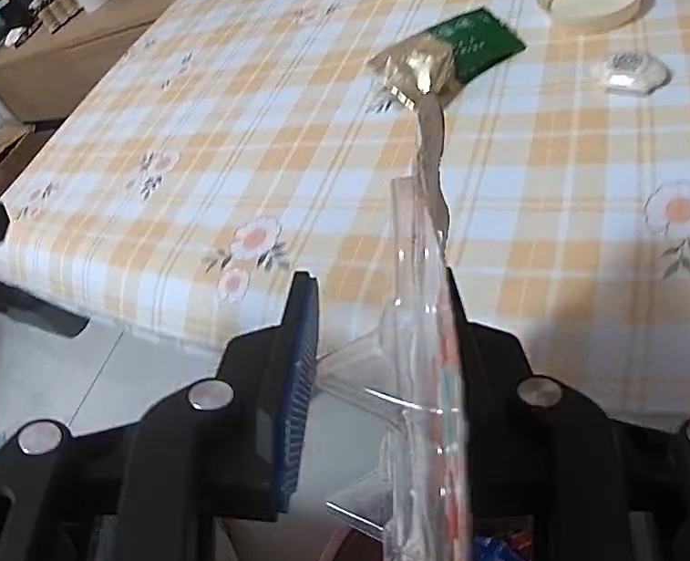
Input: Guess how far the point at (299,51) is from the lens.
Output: That's 51.8 cm.
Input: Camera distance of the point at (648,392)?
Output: Looks like 22.8 cm.
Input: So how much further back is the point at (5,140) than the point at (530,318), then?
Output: Roughly 82.8 cm farther from the camera.
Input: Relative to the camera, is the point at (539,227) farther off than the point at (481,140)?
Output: no
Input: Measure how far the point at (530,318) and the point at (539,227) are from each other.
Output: Best guess: 5.6 cm.
